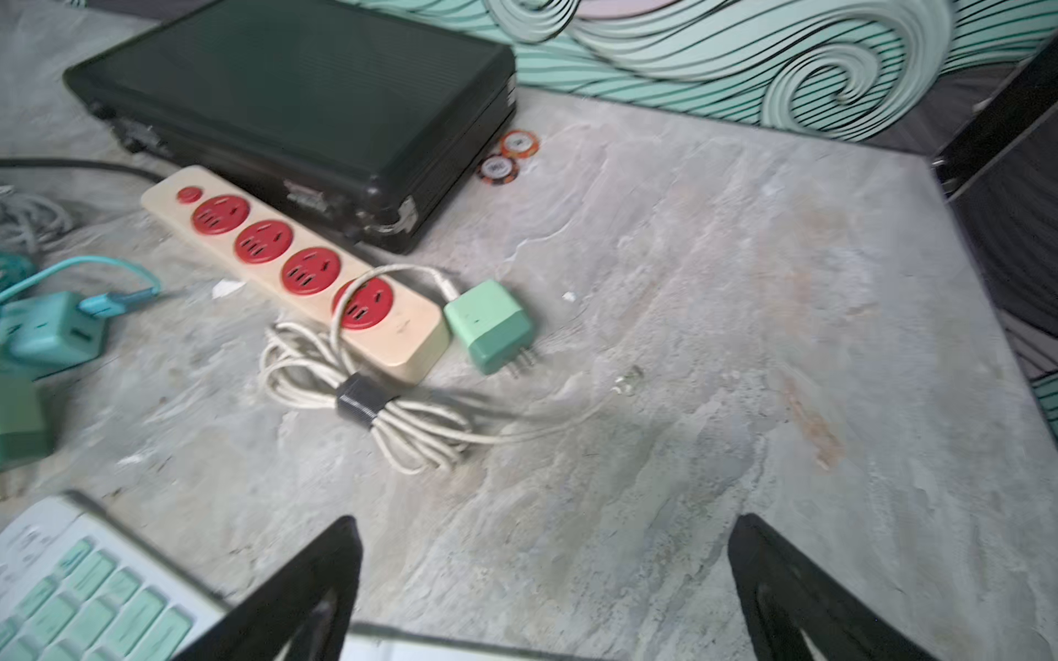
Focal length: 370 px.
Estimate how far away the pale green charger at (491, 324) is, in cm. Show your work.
Actual size ≈ 4.5 cm
Endpoints: (462, 344), (522, 305)
Size in pixels = √((522 - 462)² + (344 - 305)²) = 72 px
Depth = focal length · actual size / size in pixels = 370 · 4.5 / 72 = 23.1 cm
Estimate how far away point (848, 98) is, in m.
0.389
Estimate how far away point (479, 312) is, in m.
0.239
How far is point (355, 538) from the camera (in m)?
0.097
